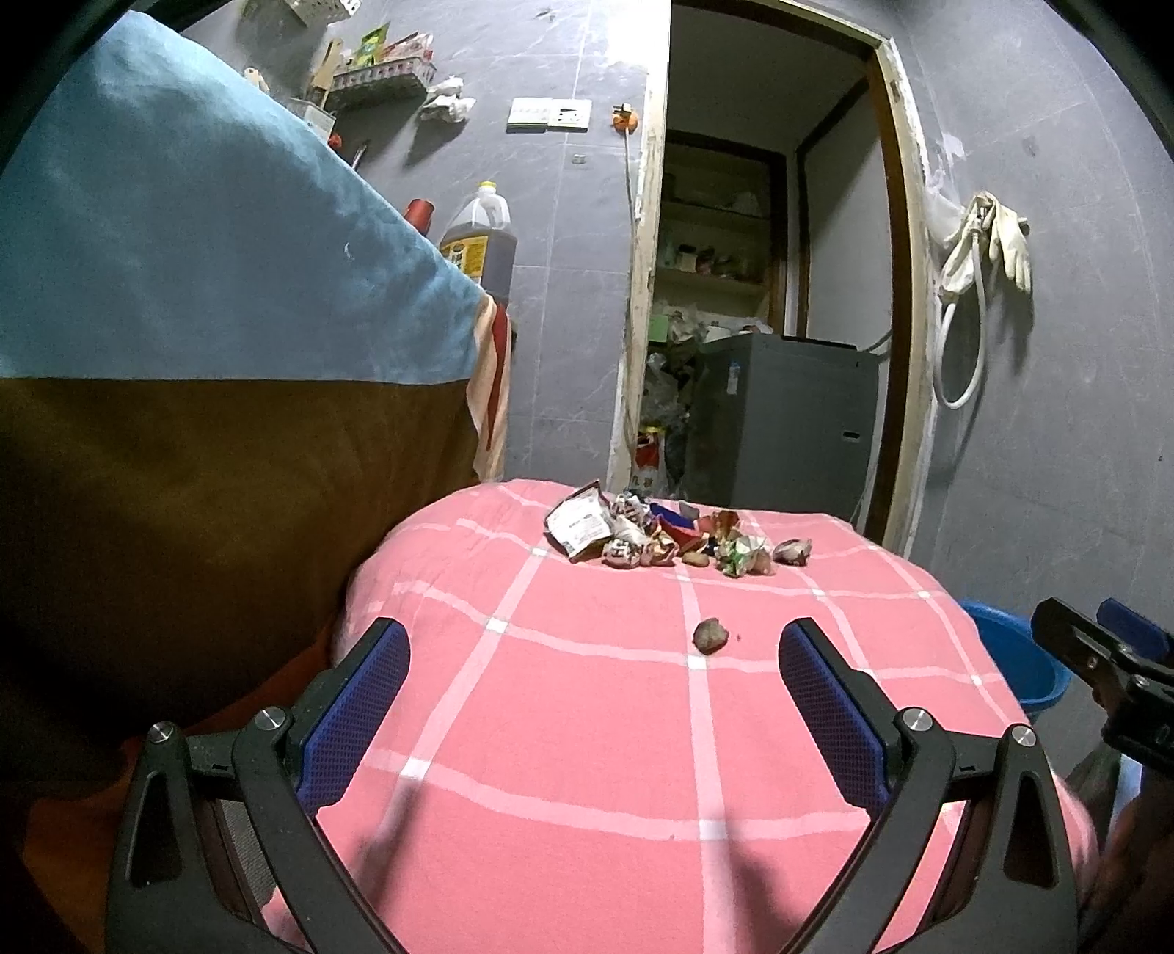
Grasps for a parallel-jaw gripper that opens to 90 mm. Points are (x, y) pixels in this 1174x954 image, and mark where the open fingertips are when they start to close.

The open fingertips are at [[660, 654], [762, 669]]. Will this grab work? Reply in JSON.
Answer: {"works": false, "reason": "misses"}

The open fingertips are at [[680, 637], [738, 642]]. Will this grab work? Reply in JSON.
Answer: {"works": true}

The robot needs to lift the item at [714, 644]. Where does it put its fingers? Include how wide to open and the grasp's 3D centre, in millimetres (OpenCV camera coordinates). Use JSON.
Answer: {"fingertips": [[691, 619], [734, 666]], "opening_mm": 47, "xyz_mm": [67, 80, 232]}

